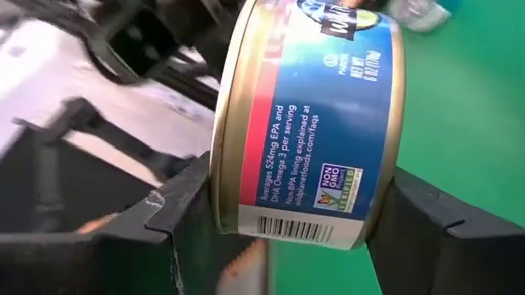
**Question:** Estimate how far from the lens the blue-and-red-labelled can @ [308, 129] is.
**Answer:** It's about 7.6 centimeters away.

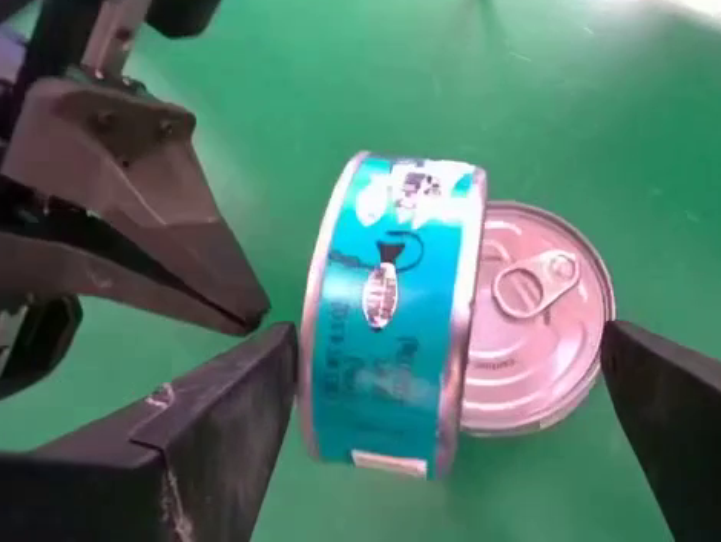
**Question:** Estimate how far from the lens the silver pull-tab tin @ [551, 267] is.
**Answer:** It's about 18.2 centimeters away.

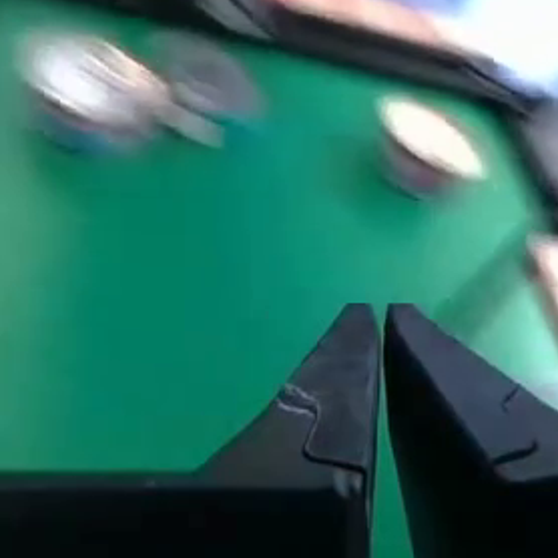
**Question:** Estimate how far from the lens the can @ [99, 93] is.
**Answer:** It's about 43.8 centimeters away.

